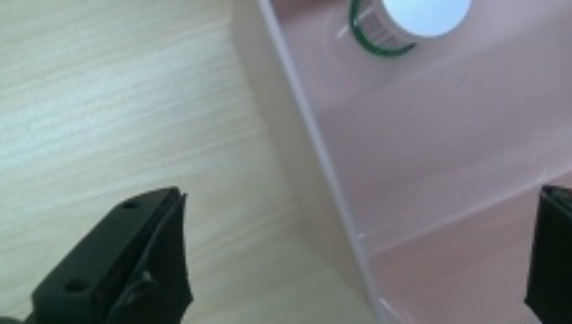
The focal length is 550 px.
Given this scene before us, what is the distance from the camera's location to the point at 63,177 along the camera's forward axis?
0.846 feet

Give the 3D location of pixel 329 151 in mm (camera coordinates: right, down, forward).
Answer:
(22, -5, 275)

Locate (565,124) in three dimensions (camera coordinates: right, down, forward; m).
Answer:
(0.153, -0.021, 0.292)

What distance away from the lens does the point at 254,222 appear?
271 millimetres

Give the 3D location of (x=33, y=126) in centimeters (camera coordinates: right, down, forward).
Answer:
(-11.6, -1.6, 25.6)

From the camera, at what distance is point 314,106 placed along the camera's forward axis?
27.3 cm

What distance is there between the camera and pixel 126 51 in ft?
0.855

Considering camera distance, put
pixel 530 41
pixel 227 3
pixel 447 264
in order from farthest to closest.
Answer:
1. pixel 530 41
2. pixel 227 3
3. pixel 447 264

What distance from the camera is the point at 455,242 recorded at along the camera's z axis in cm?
27.6

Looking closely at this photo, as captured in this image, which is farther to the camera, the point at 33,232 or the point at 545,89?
the point at 545,89

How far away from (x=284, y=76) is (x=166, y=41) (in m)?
0.131

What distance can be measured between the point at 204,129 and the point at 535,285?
0.192 meters

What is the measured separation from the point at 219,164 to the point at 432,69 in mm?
120

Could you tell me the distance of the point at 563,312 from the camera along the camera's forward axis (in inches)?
3.48

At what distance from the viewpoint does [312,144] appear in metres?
0.146

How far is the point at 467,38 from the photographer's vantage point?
28.3 centimetres

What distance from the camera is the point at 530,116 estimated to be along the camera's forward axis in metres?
0.289

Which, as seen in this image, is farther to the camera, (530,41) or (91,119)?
(530,41)

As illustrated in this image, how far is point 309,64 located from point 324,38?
0.048 feet

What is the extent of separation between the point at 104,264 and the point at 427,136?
0.760ft

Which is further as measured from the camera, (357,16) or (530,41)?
(530,41)

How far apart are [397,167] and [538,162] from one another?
8.0cm

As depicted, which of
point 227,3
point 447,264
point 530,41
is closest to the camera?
point 447,264
